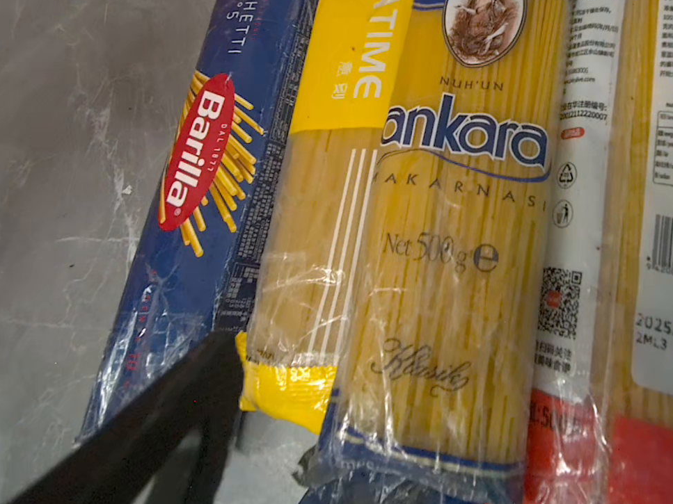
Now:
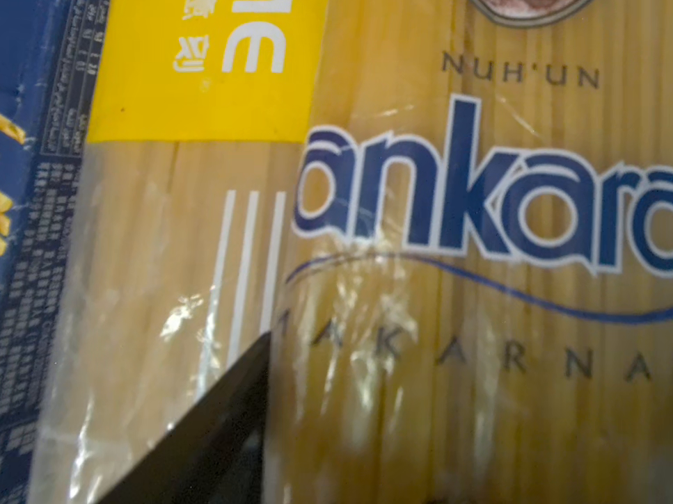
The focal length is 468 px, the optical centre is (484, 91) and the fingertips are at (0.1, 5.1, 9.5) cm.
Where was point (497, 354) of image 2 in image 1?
[452, 185]
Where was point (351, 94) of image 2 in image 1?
[405, 94]
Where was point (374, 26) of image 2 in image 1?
[415, 69]
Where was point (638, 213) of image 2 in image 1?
[515, 139]
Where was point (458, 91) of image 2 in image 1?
[446, 91]
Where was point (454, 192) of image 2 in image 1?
[440, 128]
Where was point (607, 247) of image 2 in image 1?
[499, 150]
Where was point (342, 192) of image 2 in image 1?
[399, 129]
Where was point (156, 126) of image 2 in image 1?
[322, 123]
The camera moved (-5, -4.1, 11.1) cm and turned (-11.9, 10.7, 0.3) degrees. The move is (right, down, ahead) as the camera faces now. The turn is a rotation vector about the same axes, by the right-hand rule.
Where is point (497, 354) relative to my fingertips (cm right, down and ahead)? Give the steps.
Same point in image 1: (452, 185)
Lens distortion: small
Corrected for the turn = (452, 185) rotated by (11.9, -10.7, -0.3) degrees = (363, 88)
Disparity in y = 88 - 354 = -266 px
Pixels from centre = 88 - 91 = -3 px
Depth = (focal length · move down - pixels from centre · move ahead) / disparity = (468 · (-4.1) - (-3) · 11.1) / (-266) = (-1918.8 - (-33.3)) / (-266) = -1885.5 / (-266) = 7.1 cm
Right of the camera ≈ 0.2 cm
Down from the camera ≈ 3.7 cm
From the fingertips = (right, down, depth) - fingertips = (0.2, 3.7, 7.1) - (0.1, 5.1, 9.5) = (0.1, -1.4, -2.4) cm
Would the fingertips close on that exact spot? no
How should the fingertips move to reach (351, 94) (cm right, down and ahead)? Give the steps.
Same point in image 1: (405, 94)
Lens distortion: small
Corrected for the turn = (405, 94) rotated by (11.9, -10.7, -0.3) degrees = (308, -7)
Disparity in y = -7 - 94 = -101 px
Pixels from centre = -7 - 91 = -98 px
Depth = (focal length · move down - pixels from centre · move ahead) / disparity = (468 · (-4.1) - (-98) · 11.1) / (-101) = (-1918.8 - (-1087.8)) / (-101) = -831 / (-101) = 8.2 cm
Right of the camera = (x - centre x) · depth / focal length = (351 - 484) · 8.2 / 468 = -2.3 cm
Down from the camera = (y - centre y) · depth / focal length = (94 - 91) · 8.2 / 468 = 0.1 cm
From the fingertips = (right, down, depth) - fingertips = (-2.3, 0.1, 8.2) - (0.1, 5.1, 9.5) = (-2.4, -5.0, -1.3) cm
Would the fingertips close on that exact spot? no
